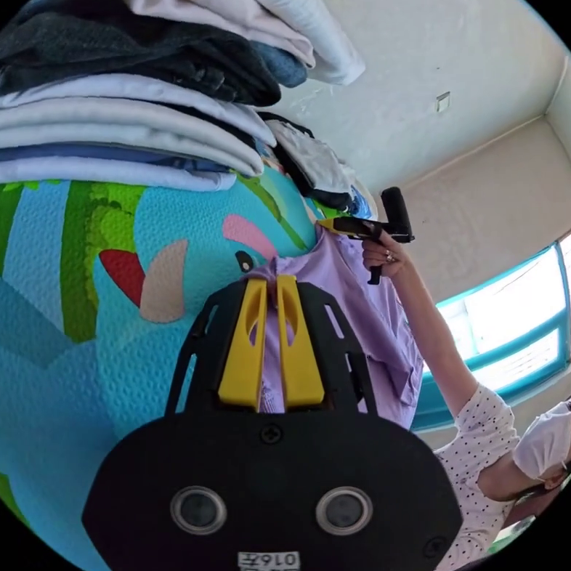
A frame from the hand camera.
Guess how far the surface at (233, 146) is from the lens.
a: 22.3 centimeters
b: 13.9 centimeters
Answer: b
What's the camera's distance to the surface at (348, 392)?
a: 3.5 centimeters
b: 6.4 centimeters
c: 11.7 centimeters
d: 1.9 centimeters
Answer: b
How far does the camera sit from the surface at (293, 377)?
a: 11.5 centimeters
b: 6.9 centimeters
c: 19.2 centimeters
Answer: b
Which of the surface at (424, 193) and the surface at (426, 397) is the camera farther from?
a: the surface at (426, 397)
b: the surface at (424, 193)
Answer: a
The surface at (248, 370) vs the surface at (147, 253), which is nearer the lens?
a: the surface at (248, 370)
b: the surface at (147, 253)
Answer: a
